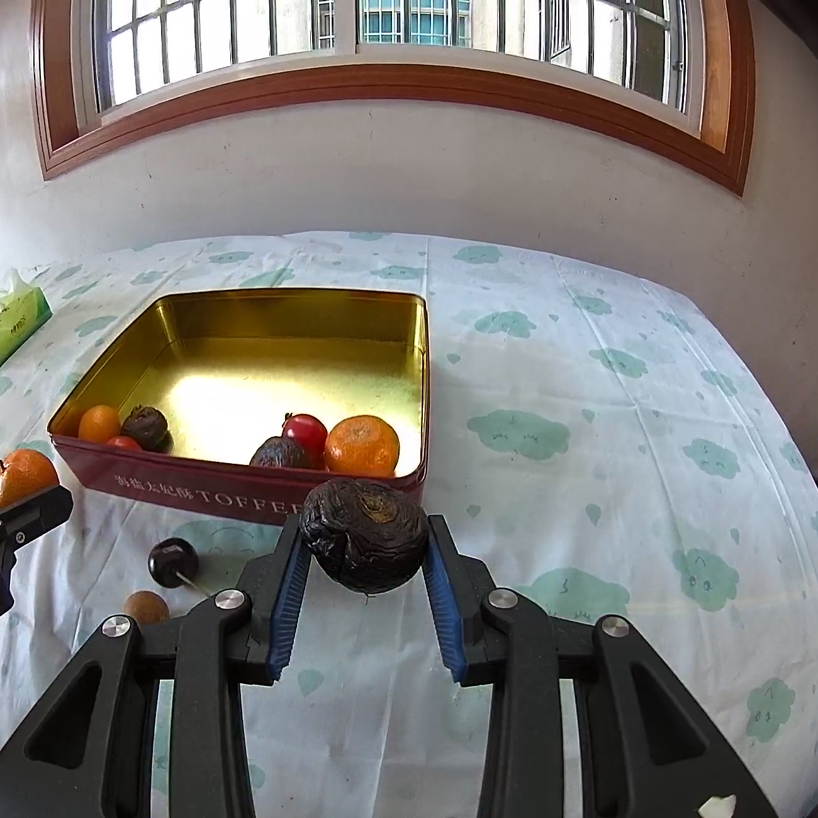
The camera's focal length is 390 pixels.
1. The wrinkled black-brown passion fruit located at <365, 536> is fixed in place; which horizontal direction should the dark stemmed cherry be shifted to reach it?
right
2. From this view, does the wrinkled black-brown passion fruit located at <365, 536> appear wider than 3in?
no
3. If the gripper picked up the dark stemmed cherry, would it bring it closer to the camera or farther from the camera to place it at the wrinkled black-brown passion fruit located at <365, 536>?
closer
